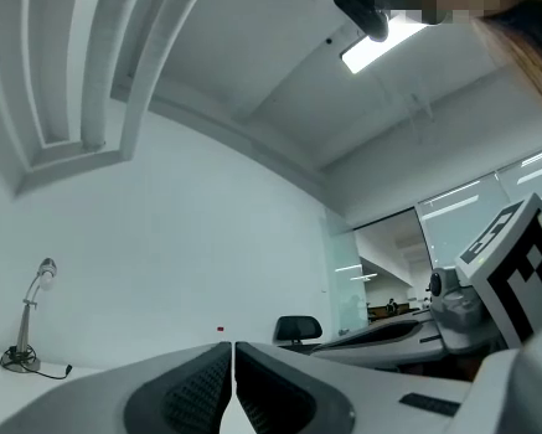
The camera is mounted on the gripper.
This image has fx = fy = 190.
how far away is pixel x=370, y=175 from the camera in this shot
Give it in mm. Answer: It's roughly 2739 mm from the lens.
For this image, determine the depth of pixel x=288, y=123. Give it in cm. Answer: It's about 251.8 cm away.
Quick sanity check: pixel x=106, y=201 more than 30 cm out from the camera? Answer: yes
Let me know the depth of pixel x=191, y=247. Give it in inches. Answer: Looks like 38.5 in.
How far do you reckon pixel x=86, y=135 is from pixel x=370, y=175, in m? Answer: 3.162 m or so.
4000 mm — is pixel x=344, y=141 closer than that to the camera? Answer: yes
